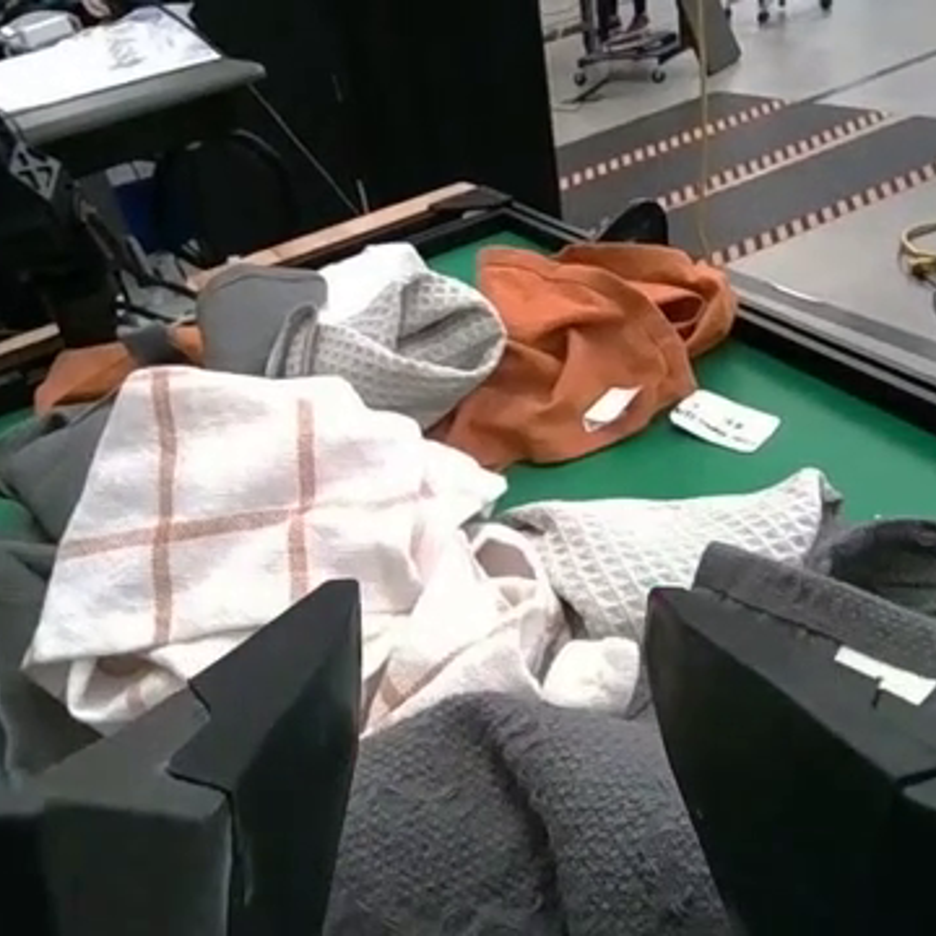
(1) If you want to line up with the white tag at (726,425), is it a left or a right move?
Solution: right
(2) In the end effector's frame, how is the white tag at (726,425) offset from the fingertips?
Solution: 14.7 centimeters to the right; 8.0 centimeters down; 33.6 centimeters forward
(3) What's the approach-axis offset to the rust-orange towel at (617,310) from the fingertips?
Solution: 38.0 centimeters
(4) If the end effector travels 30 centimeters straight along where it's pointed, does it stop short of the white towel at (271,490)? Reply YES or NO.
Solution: NO
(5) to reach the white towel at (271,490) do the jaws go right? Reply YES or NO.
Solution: NO
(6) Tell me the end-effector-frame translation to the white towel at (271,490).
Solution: 7.1 centimeters to the left; 6.4 centimeters down; 20.2 centimeters forward
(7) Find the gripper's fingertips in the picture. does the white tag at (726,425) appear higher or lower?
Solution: higher
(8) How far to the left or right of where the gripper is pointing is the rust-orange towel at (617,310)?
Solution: 9.3 centimeters to the right
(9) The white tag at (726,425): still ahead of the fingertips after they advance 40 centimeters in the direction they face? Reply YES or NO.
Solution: NO
